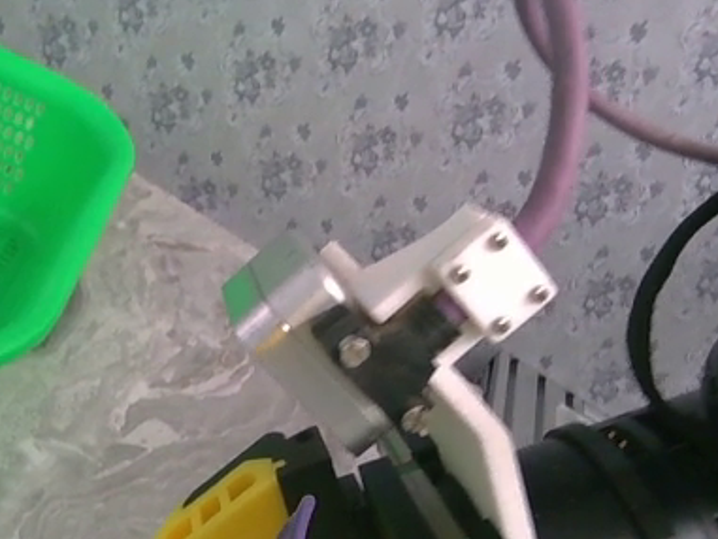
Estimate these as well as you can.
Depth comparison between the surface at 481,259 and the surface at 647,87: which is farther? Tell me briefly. Looks like the surface at 647,87.
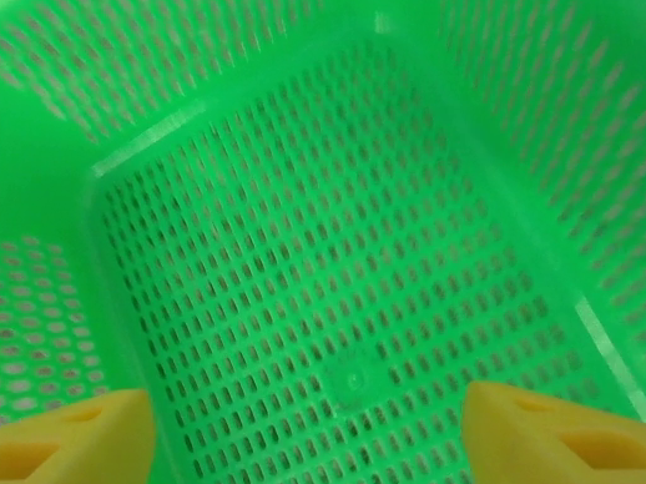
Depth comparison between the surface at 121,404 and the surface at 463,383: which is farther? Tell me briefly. Looks like the surface at 463,383.
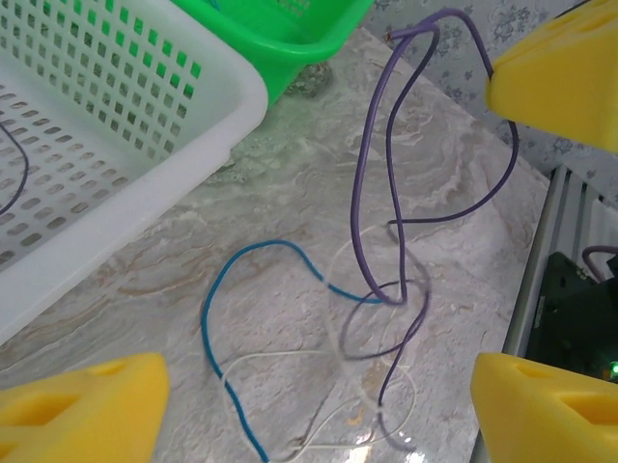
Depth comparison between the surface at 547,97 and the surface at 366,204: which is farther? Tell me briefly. Looks like the surface at 366,204.
